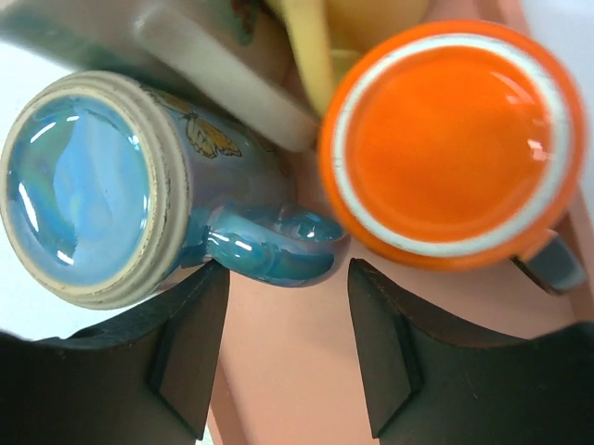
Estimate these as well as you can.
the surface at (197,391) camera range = 0.100 m
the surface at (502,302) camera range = 0.194 m
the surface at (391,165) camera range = 0.128 m
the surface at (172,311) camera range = 0.088 m
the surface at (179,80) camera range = 0.147 m
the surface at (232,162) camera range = 0.145 m
